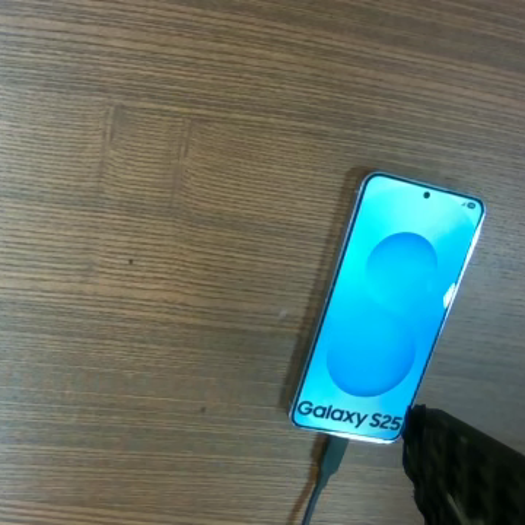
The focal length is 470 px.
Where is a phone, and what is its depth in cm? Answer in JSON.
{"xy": [414, 228], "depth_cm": 24.4}
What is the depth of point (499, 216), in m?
0.26
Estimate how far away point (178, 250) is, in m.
0.24
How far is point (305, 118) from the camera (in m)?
0.23
